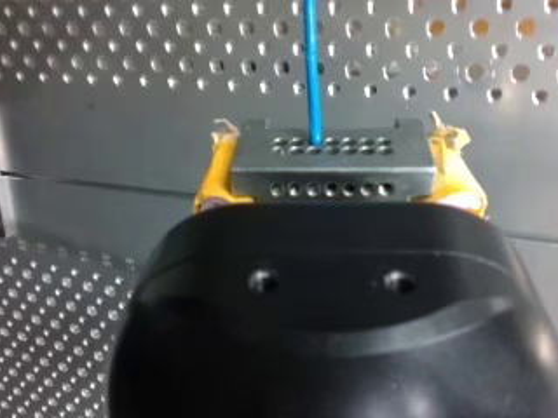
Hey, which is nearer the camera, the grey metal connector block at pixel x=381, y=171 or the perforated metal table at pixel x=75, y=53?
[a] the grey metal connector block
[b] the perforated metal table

a

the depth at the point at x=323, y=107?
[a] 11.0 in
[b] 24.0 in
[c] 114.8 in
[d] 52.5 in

a

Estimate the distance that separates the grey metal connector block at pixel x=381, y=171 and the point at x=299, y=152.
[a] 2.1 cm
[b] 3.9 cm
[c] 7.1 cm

a

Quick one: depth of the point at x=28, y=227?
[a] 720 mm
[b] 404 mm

b

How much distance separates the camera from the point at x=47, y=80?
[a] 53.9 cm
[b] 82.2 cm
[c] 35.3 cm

c

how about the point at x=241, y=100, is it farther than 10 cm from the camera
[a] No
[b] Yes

b

